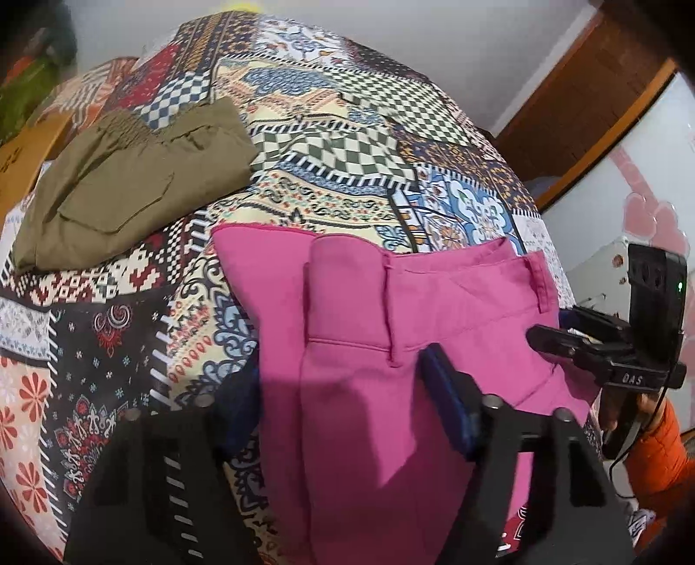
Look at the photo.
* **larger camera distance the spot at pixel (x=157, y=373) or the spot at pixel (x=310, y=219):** spot at pixel (x=310, y=219)
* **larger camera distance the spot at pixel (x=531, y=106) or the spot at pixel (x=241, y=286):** spot at pixel (x=531, y=106)
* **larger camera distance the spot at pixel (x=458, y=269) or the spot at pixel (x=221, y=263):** spot at pixel (x=458, y=269)
